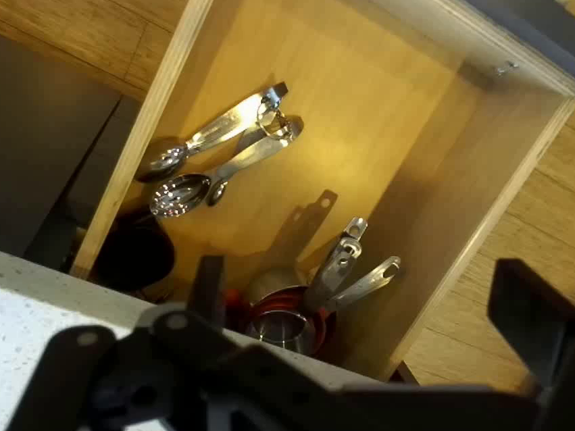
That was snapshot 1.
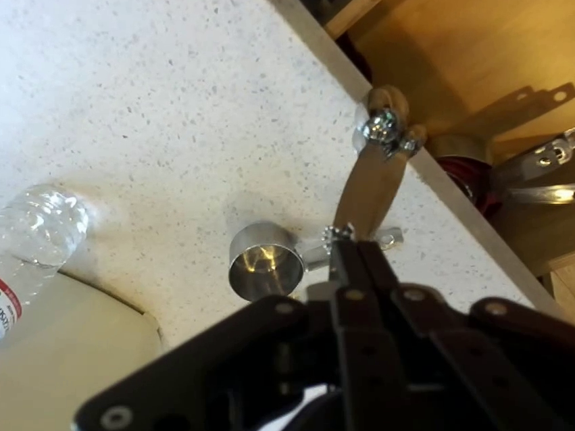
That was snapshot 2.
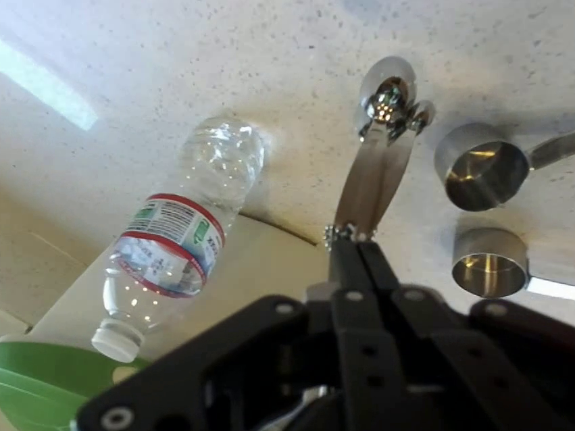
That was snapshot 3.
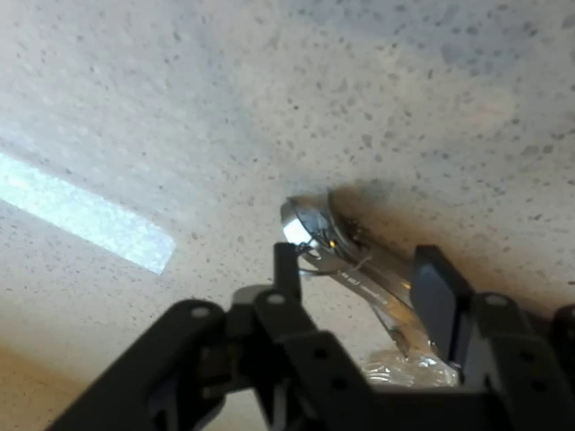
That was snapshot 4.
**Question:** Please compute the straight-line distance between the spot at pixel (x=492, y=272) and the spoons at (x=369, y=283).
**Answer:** About 5.0 centimeters, straight-line.

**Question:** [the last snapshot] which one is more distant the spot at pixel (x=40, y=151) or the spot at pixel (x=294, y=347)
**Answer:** I'd go with the spot at pixel (x=40, y=151).

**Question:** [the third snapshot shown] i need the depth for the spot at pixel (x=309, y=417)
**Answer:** Around 8.9 centimeters.

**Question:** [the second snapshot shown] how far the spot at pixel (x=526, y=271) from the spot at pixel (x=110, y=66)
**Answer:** It's about 32.7 centimeters.

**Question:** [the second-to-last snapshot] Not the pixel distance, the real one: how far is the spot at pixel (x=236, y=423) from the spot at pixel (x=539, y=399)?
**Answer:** I'd say 5.9 centimeters.

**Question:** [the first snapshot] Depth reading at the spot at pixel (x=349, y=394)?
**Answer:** Its depth is about 9.3 centimeters.

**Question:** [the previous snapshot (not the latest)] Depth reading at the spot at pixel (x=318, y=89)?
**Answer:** It's roughly 35.4 centimeters from the lens.

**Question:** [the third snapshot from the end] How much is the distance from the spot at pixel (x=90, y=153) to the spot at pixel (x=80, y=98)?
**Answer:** I get 4.5 centimeters.

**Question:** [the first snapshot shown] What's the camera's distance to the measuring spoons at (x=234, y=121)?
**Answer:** 38.7 centimeters from the camera.

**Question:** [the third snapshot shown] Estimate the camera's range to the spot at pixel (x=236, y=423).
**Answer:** Approximately 10.5 centimeters.

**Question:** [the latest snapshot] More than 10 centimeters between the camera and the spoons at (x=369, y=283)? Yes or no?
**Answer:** yes

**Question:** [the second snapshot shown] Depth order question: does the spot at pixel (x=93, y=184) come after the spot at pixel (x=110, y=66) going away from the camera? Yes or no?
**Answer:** yes

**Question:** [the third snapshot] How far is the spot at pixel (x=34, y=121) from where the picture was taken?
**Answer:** Approximately 47.8 centimeters.

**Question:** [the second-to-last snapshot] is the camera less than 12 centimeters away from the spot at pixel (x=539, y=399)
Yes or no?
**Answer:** yes

